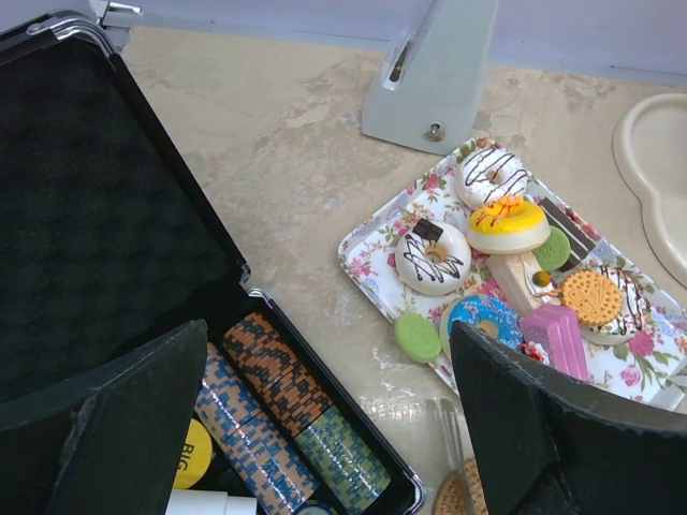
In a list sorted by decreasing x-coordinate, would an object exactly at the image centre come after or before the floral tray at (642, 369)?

After.

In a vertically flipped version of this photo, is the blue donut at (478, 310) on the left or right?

Right.

